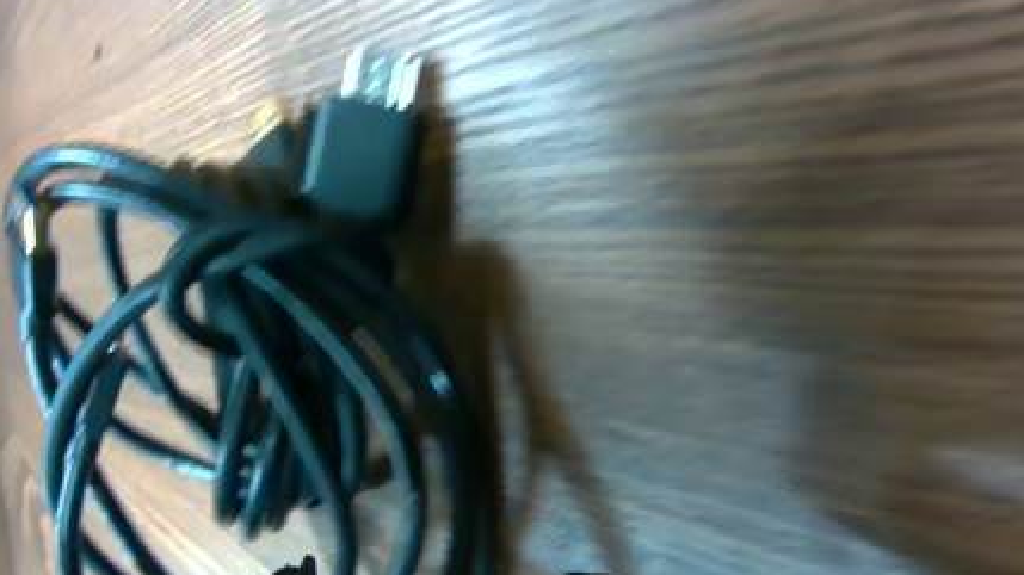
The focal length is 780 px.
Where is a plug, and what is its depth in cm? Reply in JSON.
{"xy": [368, 127], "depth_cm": 15.1}
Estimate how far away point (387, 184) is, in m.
0.154
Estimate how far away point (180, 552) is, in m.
0.320
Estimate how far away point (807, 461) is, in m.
0.101
